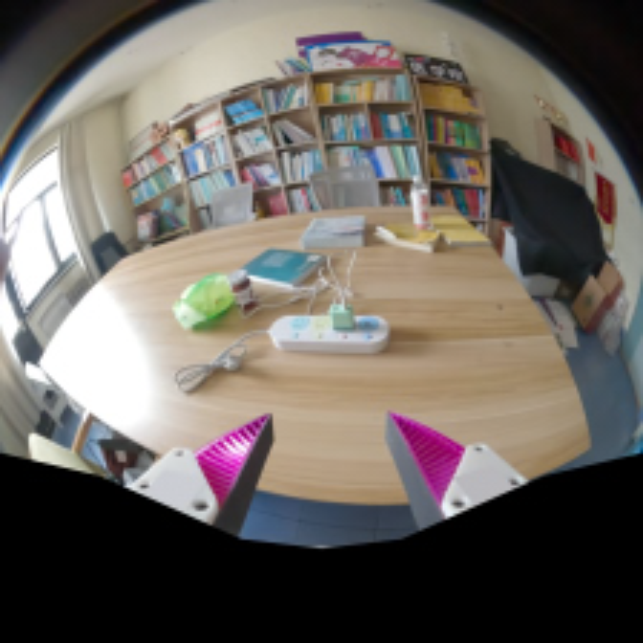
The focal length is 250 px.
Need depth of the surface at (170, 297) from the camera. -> Somewhere near 77.2 cm.
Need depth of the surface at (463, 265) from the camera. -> Somewhere near 62.6 cm.
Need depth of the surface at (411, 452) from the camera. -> Somewhere near 10.2 cm.
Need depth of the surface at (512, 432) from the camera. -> Somewhere near 26.9 cm.
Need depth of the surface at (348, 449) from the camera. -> Somewhere near 32.1 cm.
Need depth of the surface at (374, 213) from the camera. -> Somewhere near 104.2 cm.
